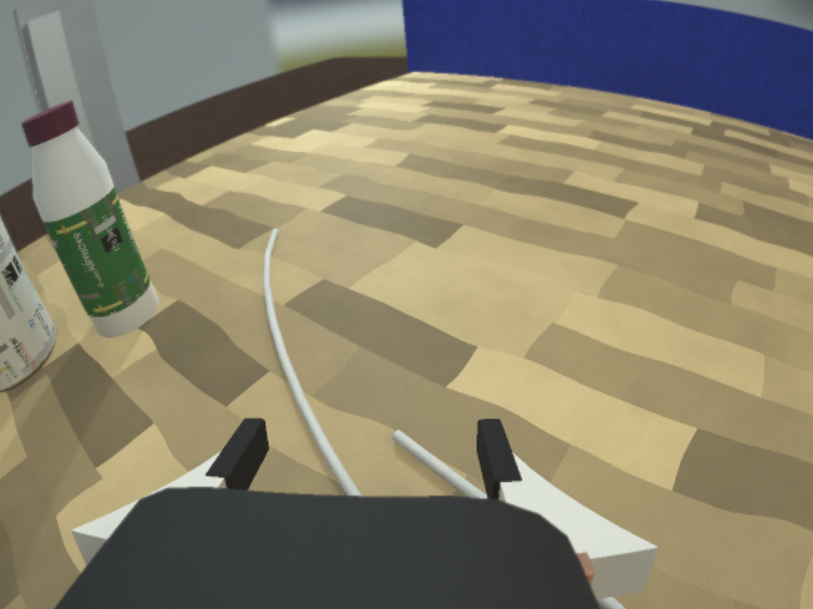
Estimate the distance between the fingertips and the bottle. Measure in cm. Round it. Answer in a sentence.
The straight-line distance between the gripper tips and the bottle is 18 cm.
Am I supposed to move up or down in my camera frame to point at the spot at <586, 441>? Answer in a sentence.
Aiming the end effector at the spot at <586, 441> requires, in the camera image, a move down.
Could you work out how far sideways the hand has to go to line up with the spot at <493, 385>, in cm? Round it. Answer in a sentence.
Laterally, the spot at <493, 385> lies away from the gripper tips by 5 cm right.
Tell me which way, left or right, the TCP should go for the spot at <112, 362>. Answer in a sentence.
The side of the gripper that the spot at <112, 362> is on is the left.
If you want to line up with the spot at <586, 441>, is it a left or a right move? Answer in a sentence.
From the hand's current position, the spot at <586, 441> is to the right.
